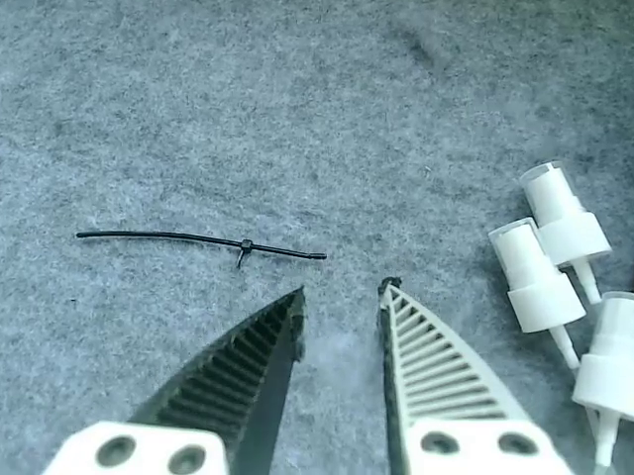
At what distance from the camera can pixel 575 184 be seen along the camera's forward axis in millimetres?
197

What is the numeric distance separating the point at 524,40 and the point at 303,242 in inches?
5.92

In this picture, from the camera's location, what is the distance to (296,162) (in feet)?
0.678

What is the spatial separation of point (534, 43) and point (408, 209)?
110 mm

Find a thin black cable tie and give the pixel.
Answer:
(247, 245)

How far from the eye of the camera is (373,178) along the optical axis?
20.2cm

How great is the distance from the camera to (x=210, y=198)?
203 millimetres

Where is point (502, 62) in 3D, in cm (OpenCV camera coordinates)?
(9.1, -8.5, 21.9)

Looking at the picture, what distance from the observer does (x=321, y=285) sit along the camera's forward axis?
18.7cm

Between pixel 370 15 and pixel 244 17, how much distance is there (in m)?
0.066

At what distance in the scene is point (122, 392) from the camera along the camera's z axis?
0.178 metres

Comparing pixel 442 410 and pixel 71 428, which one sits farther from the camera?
pixel 71 428

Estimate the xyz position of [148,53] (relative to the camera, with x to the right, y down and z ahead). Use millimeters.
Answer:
(-87, -94, 231)

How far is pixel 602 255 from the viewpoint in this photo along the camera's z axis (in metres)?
0.186

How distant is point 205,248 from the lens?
19.5 centimetres

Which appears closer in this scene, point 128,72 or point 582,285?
point 582,285

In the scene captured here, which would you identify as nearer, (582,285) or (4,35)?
(582,285)

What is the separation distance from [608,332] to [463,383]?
95 mm
